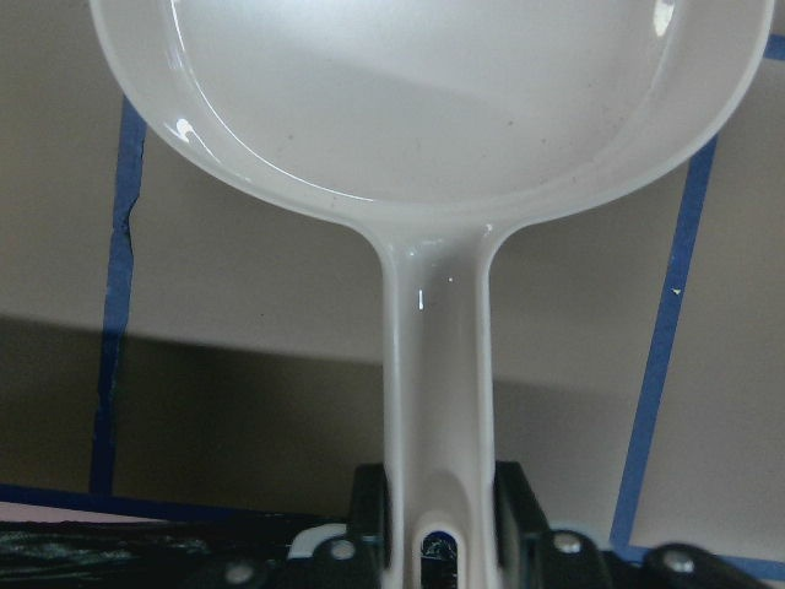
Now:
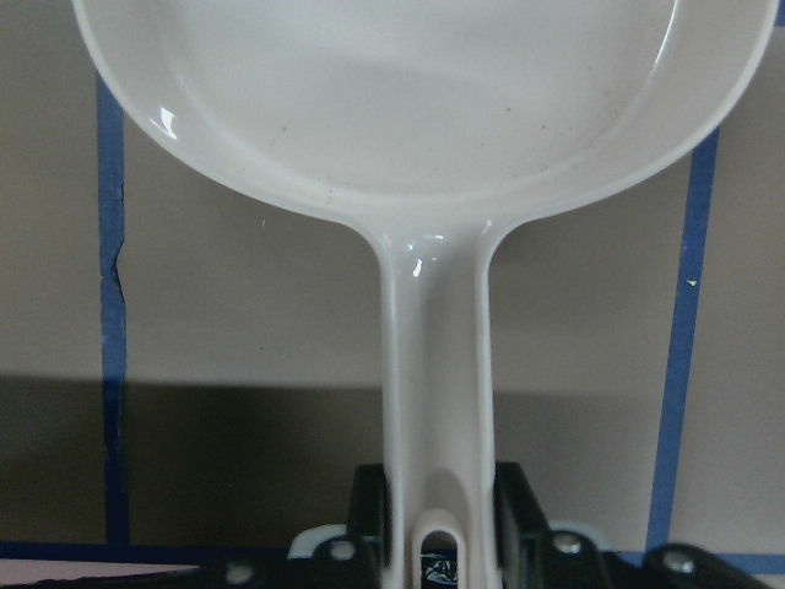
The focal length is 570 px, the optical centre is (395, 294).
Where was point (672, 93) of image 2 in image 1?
[676, 108]
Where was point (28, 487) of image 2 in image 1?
[17, 430]
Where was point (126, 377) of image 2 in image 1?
[127, 329]
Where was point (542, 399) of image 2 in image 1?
[526, 388]
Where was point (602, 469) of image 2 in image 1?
[576, 460]
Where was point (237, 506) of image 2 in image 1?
[222, 466]
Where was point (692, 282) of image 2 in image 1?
[676, 291]
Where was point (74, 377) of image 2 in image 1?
[75, 325]
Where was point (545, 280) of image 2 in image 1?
[539, 275]
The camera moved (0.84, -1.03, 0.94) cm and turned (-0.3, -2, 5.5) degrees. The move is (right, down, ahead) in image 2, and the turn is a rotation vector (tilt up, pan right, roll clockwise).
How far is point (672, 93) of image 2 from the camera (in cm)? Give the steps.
Match in image 1: (676, 108)
Lens distortion: small
With the camera's turn undone = (676, 108) rotated by (0.3, 2, -5.5) degrees = (682, 74)
Shift in y = 74 − 93 = -19 px
Pixels from centre = 74 − 294 = -220 px
Depth = (focal length × move down − pixels from centre × move ahead) ÷ shift = (570 × (-1.03) − (-220) × 0.94) ÷ (-19) = (-587.1 − (-206.8)) ÷ (-19) = -380.3 ÷ (-19) = 20.0 cm
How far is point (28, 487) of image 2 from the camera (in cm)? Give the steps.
Match in image 1: (17, 430)
Lens distortion: small
With the camera's turn undone = (17, 430) rotated by (0.3, 2, -5.5) degrees = (60, 458)
Shift in x = 60 − 28 = 32 px
Pixels from centre = 60 − 395 = -335 px
Depth = (focal length × move right − pixels from centre × move ahead) ÷ shift = (570 × 0.84 − (-335) × 0.94) ÷ 32 = (478.8 − (-314.9)) ÷ 32 = 793.7 ÷ 32 = 24.8 cm
